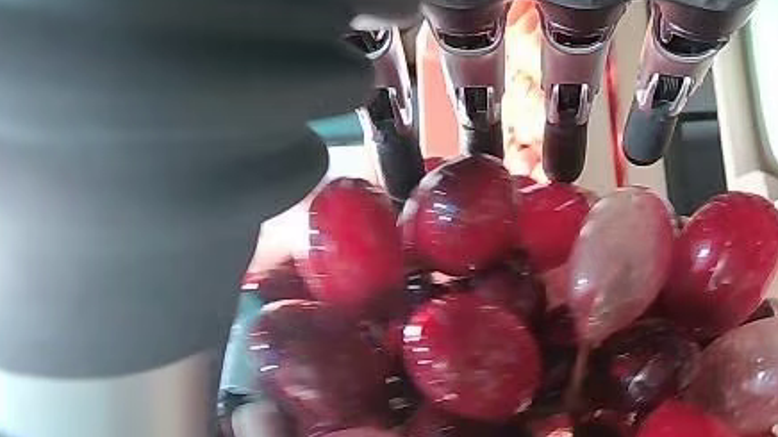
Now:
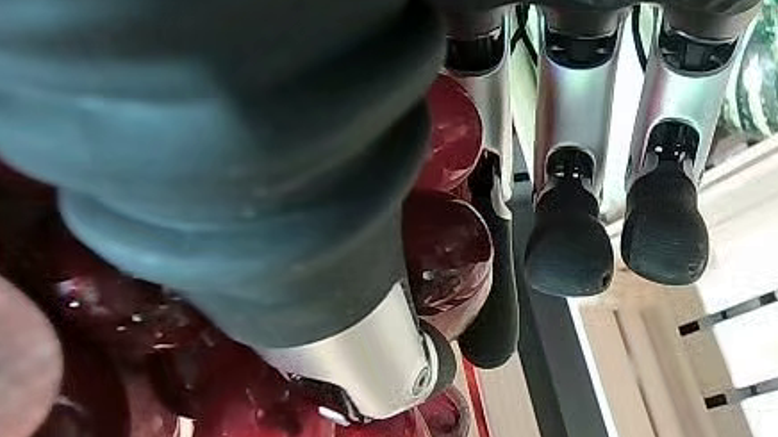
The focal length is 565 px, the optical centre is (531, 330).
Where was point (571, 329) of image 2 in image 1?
hidden
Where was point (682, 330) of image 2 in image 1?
out of view
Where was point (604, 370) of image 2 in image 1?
hidden
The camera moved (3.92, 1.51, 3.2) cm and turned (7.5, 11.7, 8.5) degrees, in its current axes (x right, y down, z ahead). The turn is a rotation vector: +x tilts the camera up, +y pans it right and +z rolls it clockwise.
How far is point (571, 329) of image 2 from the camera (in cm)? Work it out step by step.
Same point in image 1: hidden, so can't triangulate
Depth ≈ 50.8 cm
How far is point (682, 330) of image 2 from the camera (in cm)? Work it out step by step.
Same point in image 1: out of view, so can't triangulate
Depth ≈ 55.6 cm
